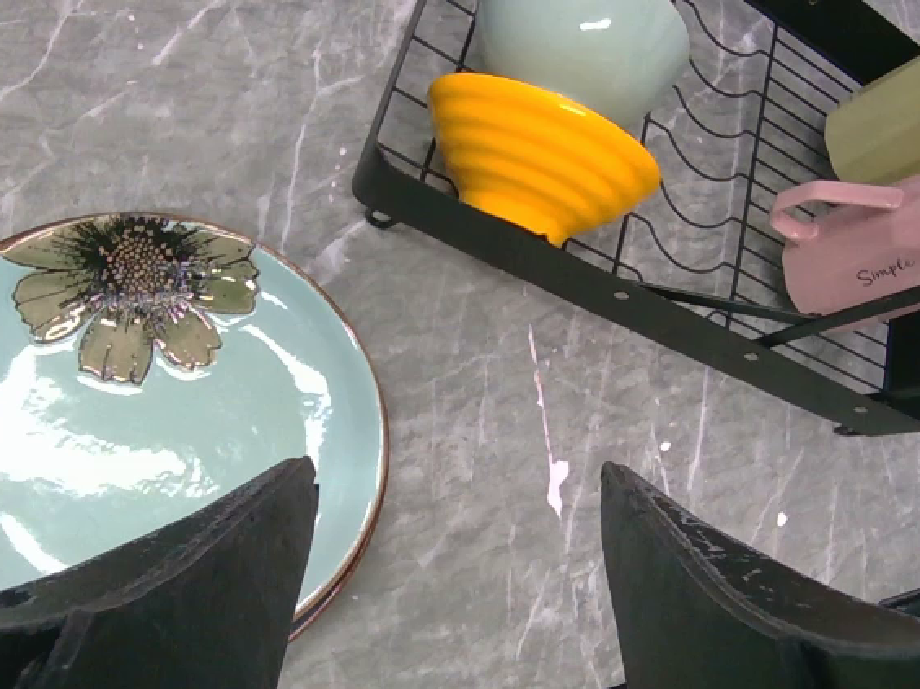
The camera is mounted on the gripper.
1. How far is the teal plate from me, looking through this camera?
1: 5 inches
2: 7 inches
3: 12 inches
3: 12 inches
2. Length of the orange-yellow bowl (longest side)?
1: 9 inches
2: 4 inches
2: 4 inches
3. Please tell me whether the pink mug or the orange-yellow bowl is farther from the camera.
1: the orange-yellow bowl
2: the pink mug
2: the pink mug
